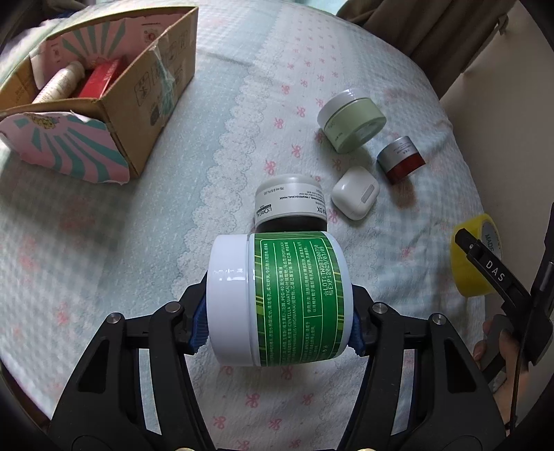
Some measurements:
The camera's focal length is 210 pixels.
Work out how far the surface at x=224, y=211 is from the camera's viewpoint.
0.180 metres
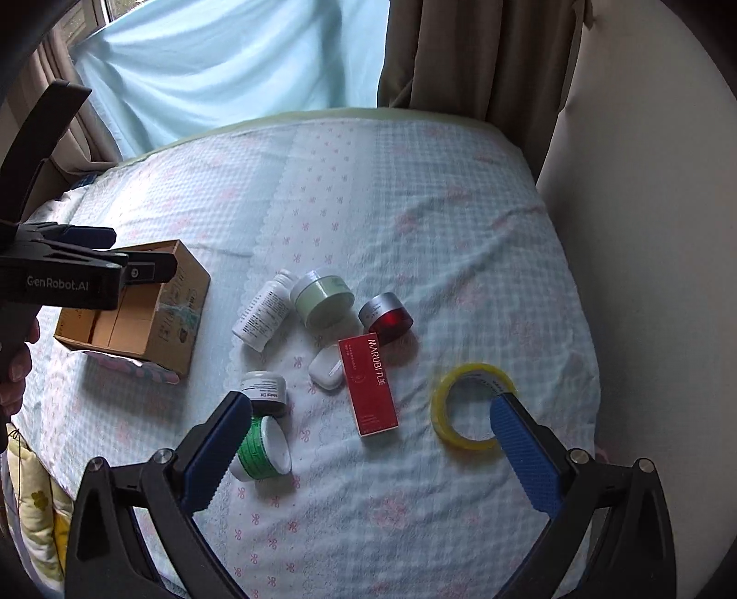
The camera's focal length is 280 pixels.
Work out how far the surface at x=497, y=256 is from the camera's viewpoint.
0.367 metres
